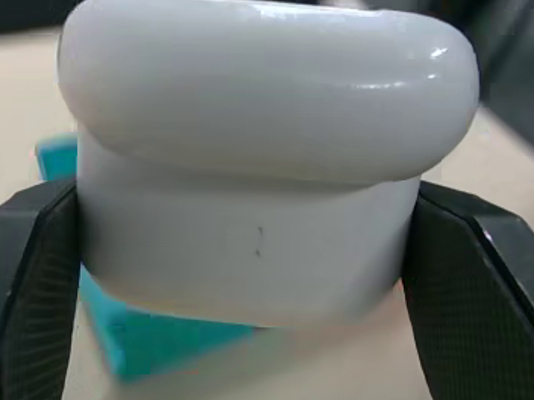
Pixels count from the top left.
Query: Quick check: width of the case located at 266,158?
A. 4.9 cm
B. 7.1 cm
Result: A.
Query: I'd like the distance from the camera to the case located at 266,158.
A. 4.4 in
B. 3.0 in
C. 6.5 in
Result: B.
